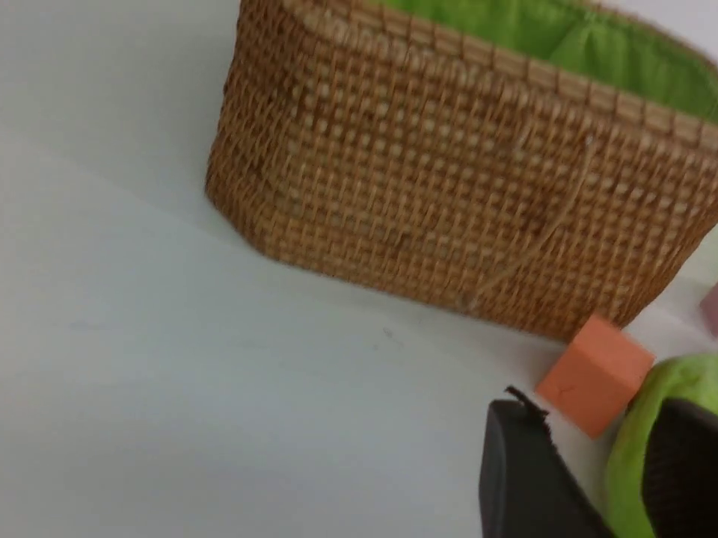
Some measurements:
Tell me the distance from the camera to point (x=215, y=301). Reply in plain English. Answer: From the viewpoint of this photo, point (x=215, y=301) is 0.321 m away.
Tell me the distance from the camera to point (x=62, y=101). Reply in plain English. Answer: From the viewpoint of this photo, point (x=62, y=101) is 0.399 m away.
Tell me the distance from the camera to point (x=281, y=154). Reply in plain English. Answer: From the viewpoint of this photo, point (x=281, y=154) is 0.302 m away.
Tell me the distance from the camera to point (x=47, y=356). Reply in plain English. Answer: From the viewpoint of this photo, point (x=47, y=356) is 0.258 m away.
Tell me the distance from the camera to point (x=72, y=87). Reply in plain English. Answer: From the viewpoint of this photo, point (x=72, y=87) is 0.415 m away.
Tell me the distance from the camera to point (x=221, y=292). Reply in plain English. Answer: From the viewpoint of this photo, point (x=221, y=292) is 0.328 m away.
Distance of point (x=281, y=154) relative to point (x=47, y=356)? Reply in plain English. Answer: The segment joining point (x=47, y=356) and point (x=281, y=154) has a length of 0.129 m.
